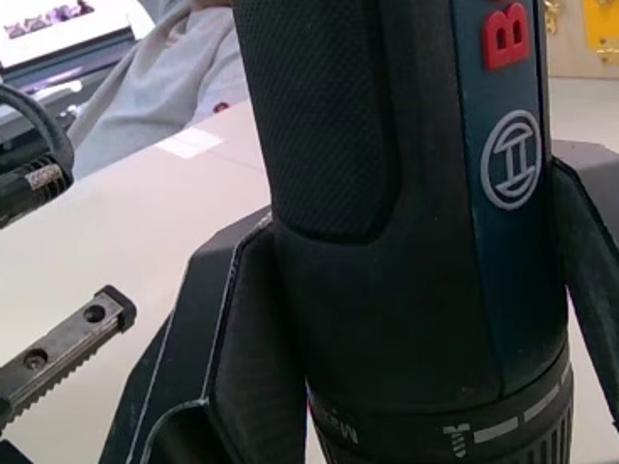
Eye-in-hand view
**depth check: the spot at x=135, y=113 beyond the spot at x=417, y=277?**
Yes

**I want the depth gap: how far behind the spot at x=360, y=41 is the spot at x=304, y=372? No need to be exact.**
~3 cm

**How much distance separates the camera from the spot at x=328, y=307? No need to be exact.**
~8 cm

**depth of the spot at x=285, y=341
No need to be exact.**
~9 cm

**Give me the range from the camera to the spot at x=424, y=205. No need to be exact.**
~7 cm

